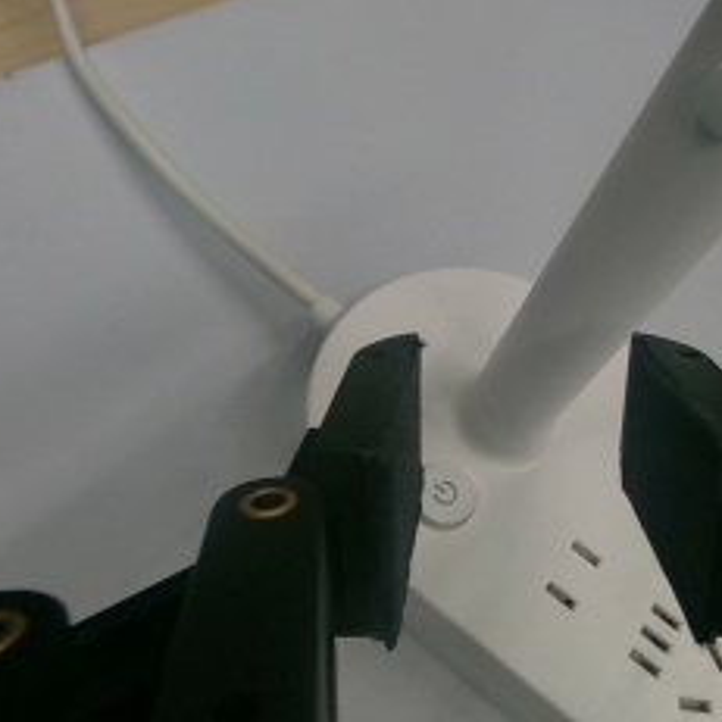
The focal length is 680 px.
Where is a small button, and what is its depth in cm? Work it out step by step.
Location: (451, 492)
Opposite edges: (450, 467), (450, 526)
Apparent span = 526 - 467 = 59 px
Real span ≈ 1.4 cm
Distance from the camera = focal length * real span / apparent span = 680 * 1.4 / 59 = 16.1 cm
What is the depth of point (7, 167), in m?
0.21
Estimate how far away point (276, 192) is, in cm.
23.9
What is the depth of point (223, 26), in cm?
27.5
